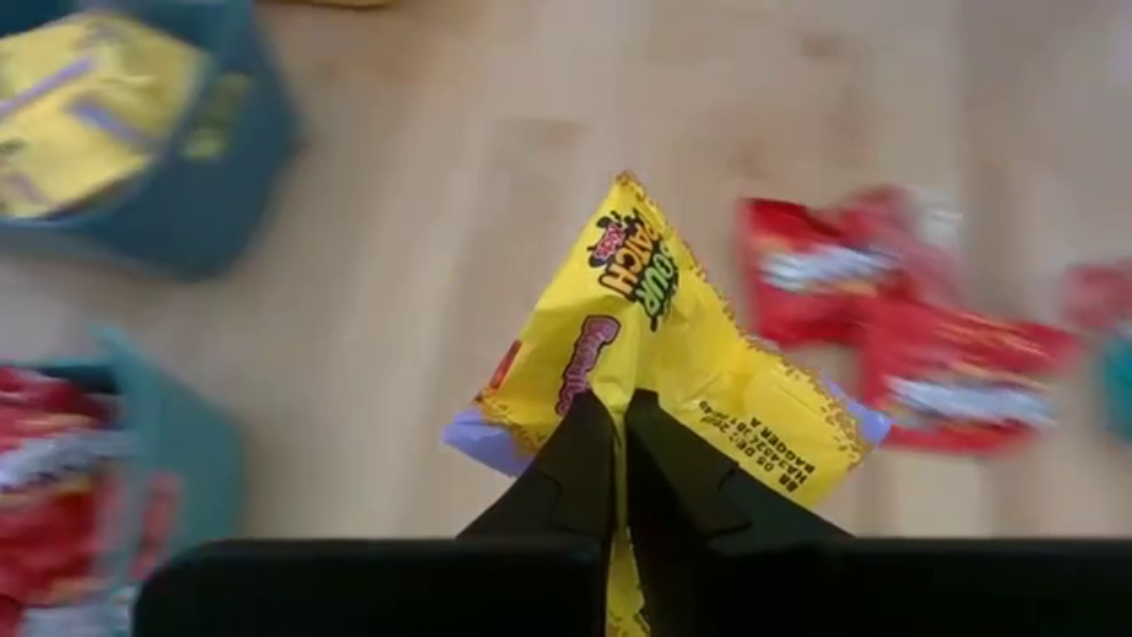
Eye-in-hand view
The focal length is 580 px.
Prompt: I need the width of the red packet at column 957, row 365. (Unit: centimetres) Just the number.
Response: 7.7

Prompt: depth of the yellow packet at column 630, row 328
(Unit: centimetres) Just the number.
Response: 10.4

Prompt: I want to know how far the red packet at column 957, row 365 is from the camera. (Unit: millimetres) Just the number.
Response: 230

